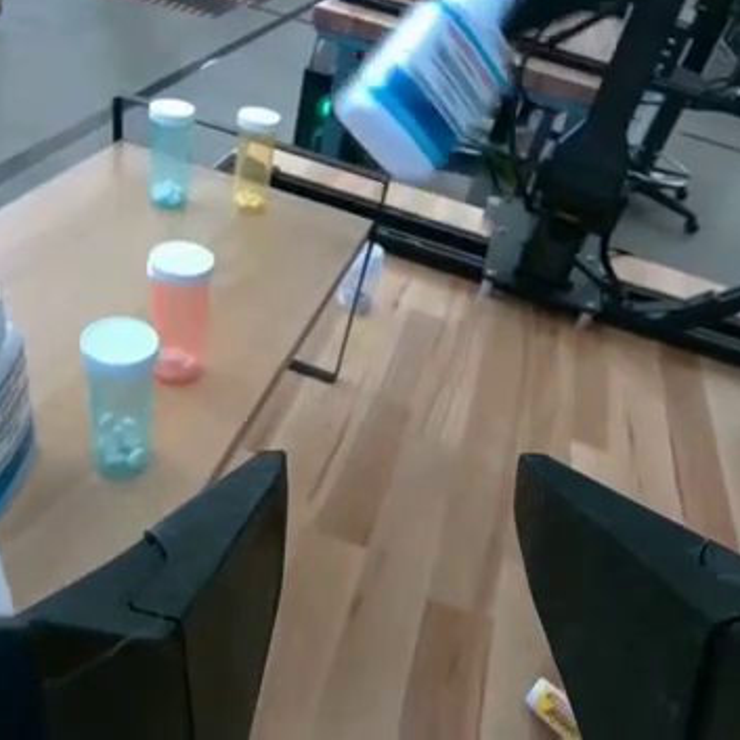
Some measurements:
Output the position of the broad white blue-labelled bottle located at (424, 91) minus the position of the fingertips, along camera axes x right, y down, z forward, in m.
(0.023, -0.147, 0.203)
